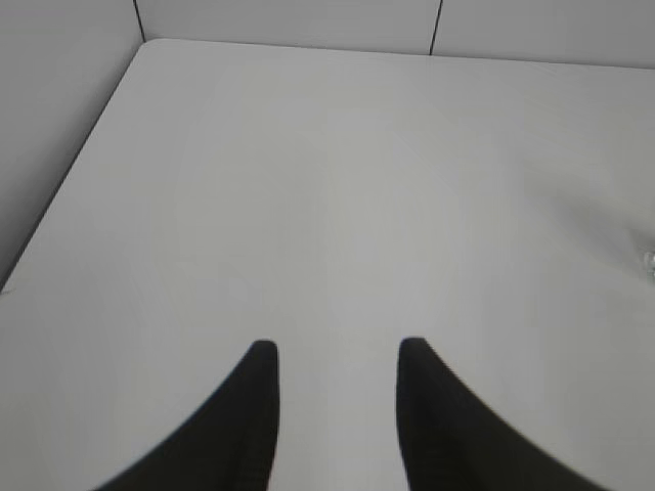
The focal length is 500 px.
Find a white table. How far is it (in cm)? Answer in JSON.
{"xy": [338, 184], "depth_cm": 52.0}
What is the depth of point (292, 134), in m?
0.58
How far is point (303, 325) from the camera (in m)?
0.40
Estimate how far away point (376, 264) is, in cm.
44.7
